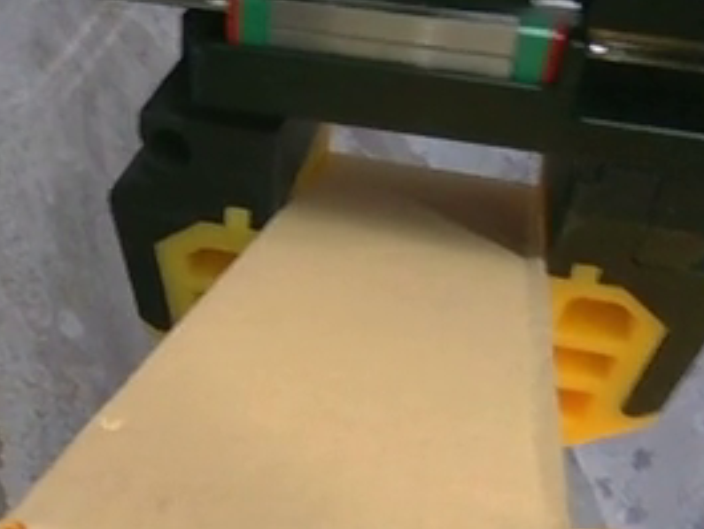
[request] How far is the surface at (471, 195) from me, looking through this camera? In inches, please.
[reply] ~6.6 inches
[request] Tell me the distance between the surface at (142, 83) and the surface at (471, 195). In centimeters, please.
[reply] ~29.9 centimeters
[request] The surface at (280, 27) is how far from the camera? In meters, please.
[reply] ~0.134 meters
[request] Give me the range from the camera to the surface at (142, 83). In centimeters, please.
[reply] ~43.9 centimeters
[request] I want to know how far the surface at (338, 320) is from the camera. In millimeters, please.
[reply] ~110 millimeters
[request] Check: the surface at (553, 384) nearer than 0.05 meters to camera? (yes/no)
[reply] no
